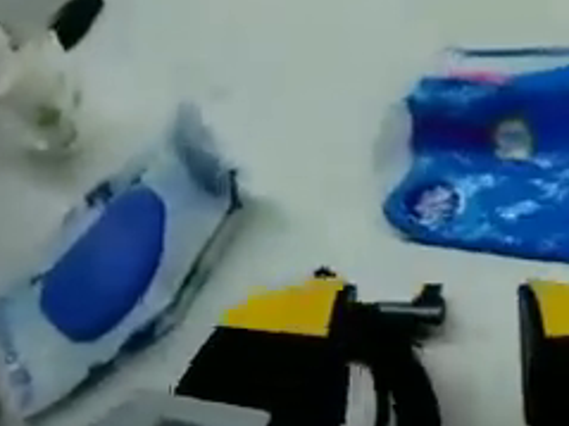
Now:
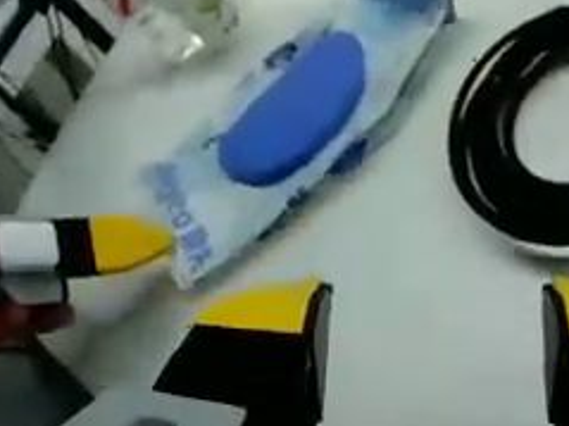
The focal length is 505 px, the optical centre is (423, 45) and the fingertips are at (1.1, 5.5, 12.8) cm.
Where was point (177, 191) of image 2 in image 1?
[5, 330]
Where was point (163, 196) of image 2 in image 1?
out of view
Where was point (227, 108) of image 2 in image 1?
[50, 246]
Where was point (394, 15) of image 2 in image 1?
[191, 184]
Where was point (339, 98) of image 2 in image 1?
[138, 267]
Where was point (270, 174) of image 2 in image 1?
[79, 333]
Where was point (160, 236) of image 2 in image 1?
out of view
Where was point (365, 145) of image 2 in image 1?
[153, 331]
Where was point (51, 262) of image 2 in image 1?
out of view
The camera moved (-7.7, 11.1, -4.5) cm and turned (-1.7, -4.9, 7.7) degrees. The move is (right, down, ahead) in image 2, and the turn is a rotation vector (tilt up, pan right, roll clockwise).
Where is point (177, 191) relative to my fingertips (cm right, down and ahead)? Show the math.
In image 1: (5, 330)
Lens distortion: too large to triangulate
Depth by eye ≈ 26.3 cm
Right of the camera ≈ -14.5 cm
Down from the camera ≈ 8.6 cm
From the fingertips = (right, down, depth) - fingertips = (-14.5, 8.6, 26.3) - (1.1, 5.5, 12.8) = (-15.6, 3.1, 13.5) cm
Would the fingertips close on that exact spot? no
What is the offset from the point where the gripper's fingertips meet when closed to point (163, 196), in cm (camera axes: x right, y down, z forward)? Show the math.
In image 1: out of view, so can't triangulate
Depth by eye ≈ 26.2 cm
Right of the camera ≈ -15.5 cm
Down from the camera ≈ 8.9 cm
From the fingertips = (right, down, depth) - fingertips = (-15.5, 8.9, 26.2) - (1.1, 5.5, 12.8) = (-16.6, 3.4, 13.4) cm
Would the fingertips close on that exact spot? no
